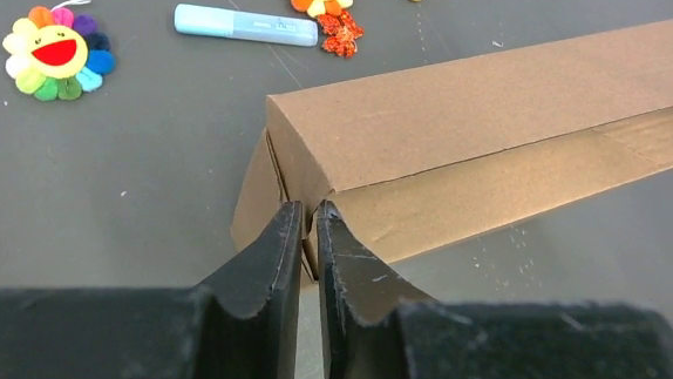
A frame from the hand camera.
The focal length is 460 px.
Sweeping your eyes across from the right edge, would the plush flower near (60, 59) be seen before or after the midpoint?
after
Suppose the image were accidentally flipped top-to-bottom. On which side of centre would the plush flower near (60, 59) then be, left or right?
left
